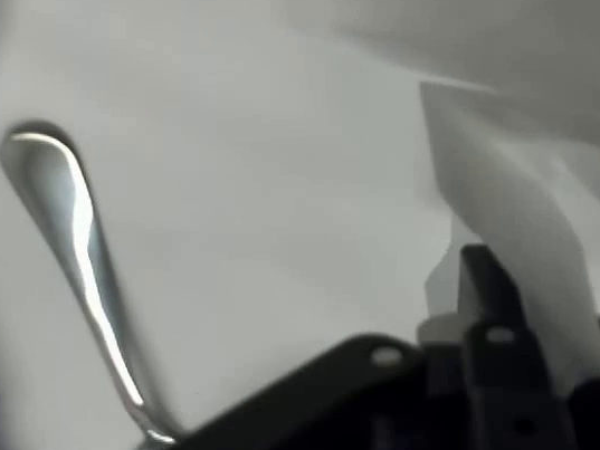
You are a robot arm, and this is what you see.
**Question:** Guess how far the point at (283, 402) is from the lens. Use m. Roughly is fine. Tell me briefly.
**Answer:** The distance between the lens and the point at (283, 402) is 0.11 m.

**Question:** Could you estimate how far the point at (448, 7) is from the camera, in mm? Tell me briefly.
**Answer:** The z-distance from the camera to the point at (448, 7) is 167 mm.

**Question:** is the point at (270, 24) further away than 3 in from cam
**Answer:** yes

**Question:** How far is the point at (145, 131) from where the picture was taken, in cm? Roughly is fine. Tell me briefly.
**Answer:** The distance between the lens and the point at (145, 131) is 19 cm.

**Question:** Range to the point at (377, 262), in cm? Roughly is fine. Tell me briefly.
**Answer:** Seen from the camera, the point at (377, 262) lies at a depth of 21 cm.

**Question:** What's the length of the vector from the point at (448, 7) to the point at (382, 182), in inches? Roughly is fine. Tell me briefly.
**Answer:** The distance separating the point at (448, 7) and the point at (382, 182) is roughly 2 in.

